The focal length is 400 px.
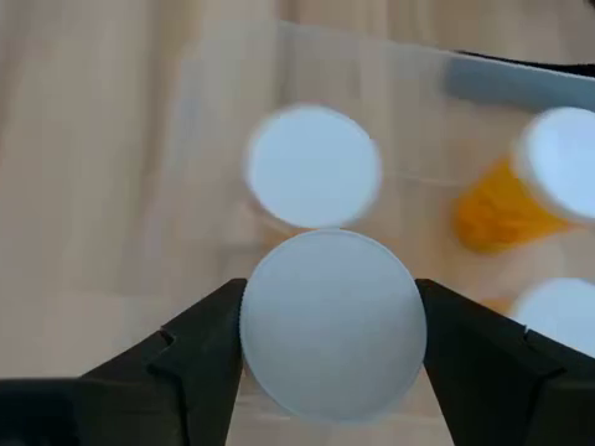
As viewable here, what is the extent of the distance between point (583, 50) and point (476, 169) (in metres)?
0.12

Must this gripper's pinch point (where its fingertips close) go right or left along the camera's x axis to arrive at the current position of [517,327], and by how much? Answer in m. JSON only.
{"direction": "right", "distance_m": 0.031}

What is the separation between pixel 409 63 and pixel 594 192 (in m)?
0.13

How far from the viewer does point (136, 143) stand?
0.691ft

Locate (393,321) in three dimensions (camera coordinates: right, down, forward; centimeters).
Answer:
(2.2, 2.3, 9.4)

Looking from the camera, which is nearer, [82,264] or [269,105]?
[82,264]

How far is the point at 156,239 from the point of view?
7.71 inches

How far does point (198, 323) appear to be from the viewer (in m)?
0.08

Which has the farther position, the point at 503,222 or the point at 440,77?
the point at 440,77

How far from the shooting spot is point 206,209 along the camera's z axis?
202mm

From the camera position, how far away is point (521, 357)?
0.07 meters

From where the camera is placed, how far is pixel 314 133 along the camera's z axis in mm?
141

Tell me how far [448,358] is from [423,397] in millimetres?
111

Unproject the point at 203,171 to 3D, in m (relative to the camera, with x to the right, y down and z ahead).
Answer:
(-0.048, -0.026, 0.209)

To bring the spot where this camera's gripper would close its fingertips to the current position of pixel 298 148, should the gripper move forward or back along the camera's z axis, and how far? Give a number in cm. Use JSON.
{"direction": "forward", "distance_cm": 2.9}

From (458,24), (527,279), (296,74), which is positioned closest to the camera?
(527,279)

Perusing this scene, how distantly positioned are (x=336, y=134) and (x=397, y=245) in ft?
0.28

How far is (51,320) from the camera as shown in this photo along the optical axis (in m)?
0.18

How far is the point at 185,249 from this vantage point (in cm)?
19.5

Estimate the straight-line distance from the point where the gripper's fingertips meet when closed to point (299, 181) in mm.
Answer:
43

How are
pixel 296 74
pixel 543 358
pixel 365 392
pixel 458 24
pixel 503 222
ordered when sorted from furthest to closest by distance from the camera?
pixel 458 24, pixel 296 74, pixel 503 222, pixel 365 392, pixel 543 358

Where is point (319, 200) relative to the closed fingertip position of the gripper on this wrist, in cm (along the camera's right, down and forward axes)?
(-0.4, -2.7, 2.5)

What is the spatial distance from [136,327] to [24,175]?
0.318ft

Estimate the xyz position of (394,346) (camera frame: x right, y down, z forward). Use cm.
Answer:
(2.2, 2.8, 9.2)

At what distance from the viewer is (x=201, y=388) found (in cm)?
6.7

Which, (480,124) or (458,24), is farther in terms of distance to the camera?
(458,24)

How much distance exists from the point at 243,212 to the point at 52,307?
0.319 ft
